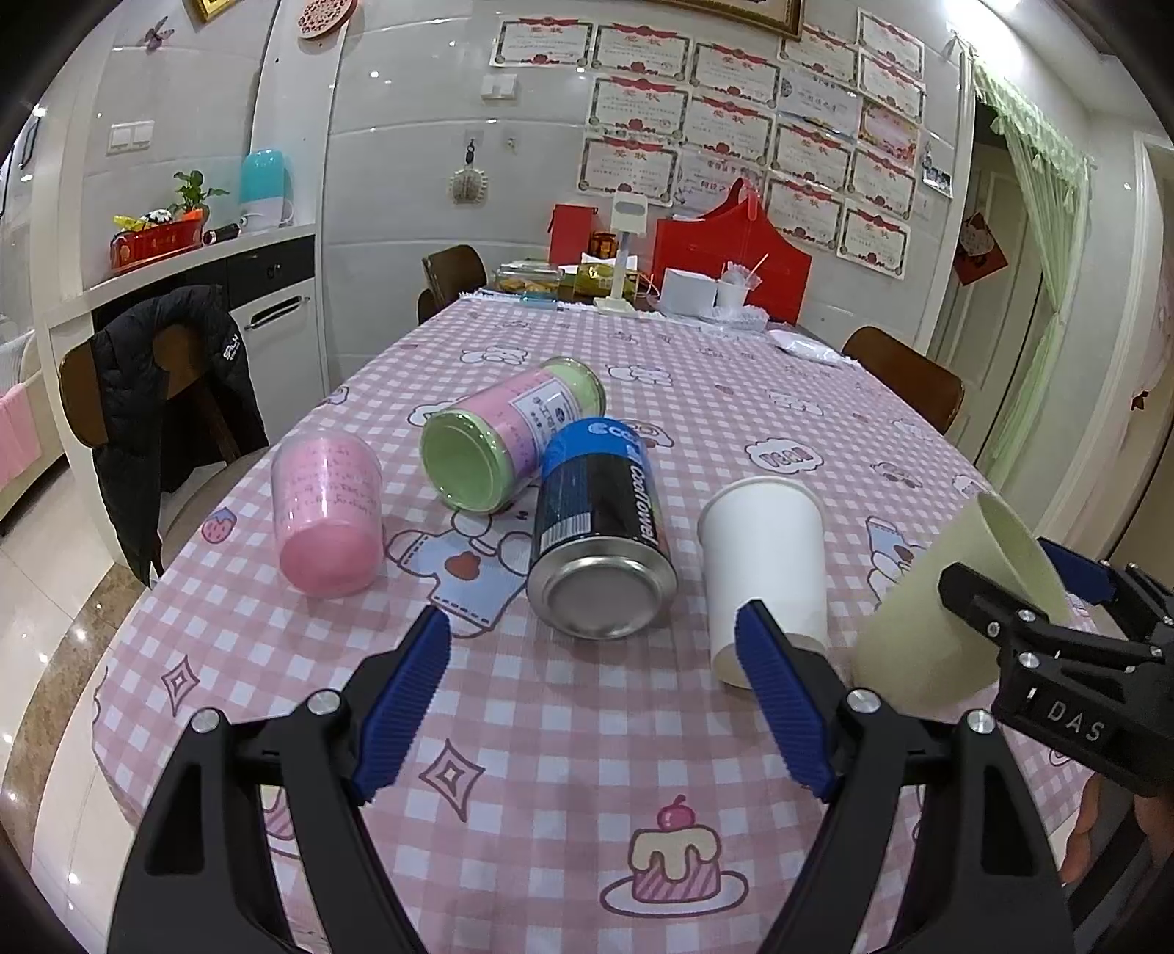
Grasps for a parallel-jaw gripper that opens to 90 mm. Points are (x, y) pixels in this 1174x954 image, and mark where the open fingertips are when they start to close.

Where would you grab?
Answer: [[517, 503], [670, 531]]

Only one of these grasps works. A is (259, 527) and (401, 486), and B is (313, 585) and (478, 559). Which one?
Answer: A

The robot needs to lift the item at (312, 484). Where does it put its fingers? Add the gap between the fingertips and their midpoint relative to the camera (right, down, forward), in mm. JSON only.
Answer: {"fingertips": [[259, 523], [401, 500]], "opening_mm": 83, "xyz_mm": [-138, 11, 210]}

